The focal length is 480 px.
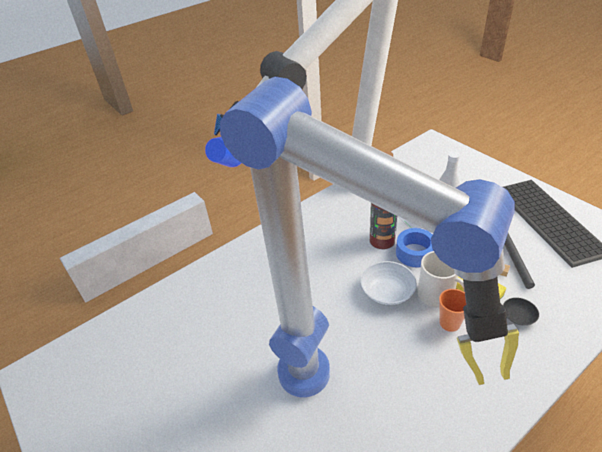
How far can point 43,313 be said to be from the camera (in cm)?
208.3

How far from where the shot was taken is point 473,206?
0.633 m

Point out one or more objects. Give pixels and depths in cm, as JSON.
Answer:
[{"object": "keyboard", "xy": [554, 224], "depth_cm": 137.8}, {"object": "bowl", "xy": [388, 282], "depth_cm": 127.6}, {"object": "cup", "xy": [452, 303], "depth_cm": 116.3}]

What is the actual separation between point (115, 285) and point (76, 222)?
58.2 cm

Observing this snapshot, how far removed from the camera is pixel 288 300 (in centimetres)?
86.8

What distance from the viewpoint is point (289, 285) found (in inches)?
33.05

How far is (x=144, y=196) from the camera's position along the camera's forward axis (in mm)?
2652

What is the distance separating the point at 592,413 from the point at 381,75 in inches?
51.56

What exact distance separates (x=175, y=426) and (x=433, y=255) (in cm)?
72.4

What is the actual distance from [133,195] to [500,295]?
2.088 meters

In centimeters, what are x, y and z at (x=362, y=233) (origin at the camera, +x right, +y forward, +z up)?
(18.4, 142.9, -2.4)

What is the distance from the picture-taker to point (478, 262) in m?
0.642

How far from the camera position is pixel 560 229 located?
1.361 meters

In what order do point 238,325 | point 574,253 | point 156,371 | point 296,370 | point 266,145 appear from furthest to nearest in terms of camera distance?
point 574,253 > point 238,325 > point 156,371 > point 296,370 > point 266,145

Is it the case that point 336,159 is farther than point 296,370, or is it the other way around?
point 296,370

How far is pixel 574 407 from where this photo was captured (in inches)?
63.43

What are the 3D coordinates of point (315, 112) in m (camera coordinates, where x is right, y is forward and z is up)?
(0.074, 2.392, 0.568)

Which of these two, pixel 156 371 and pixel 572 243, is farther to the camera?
pixel 572 243
